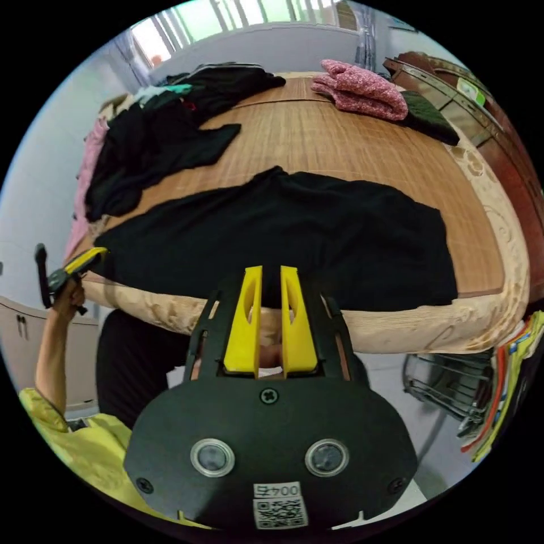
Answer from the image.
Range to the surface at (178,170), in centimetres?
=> ~39.2 centimetres
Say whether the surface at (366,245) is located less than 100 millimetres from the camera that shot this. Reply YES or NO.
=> NO
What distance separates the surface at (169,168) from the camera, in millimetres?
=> ~395 millimetres
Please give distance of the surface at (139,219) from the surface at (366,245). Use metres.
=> ~0.544 metres
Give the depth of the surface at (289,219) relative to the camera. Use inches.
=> ~10.5 inches
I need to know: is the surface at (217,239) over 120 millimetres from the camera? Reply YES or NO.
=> YES
